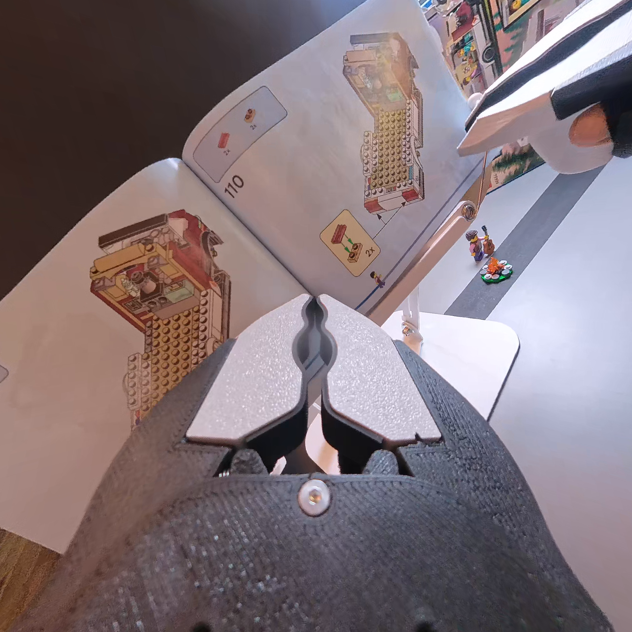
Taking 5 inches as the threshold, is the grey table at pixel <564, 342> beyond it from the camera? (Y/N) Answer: Y
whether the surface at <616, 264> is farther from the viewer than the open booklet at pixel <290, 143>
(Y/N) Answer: Y
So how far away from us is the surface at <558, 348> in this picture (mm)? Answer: roughly 236 millimeters
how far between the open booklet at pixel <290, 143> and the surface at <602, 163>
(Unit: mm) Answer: roughly 165 millimeters
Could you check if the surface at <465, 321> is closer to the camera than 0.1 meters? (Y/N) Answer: N
